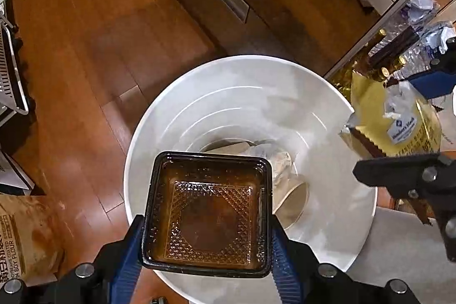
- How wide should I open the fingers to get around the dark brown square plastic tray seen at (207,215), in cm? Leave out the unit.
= 5.3
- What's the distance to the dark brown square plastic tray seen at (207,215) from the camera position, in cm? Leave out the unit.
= 10.8
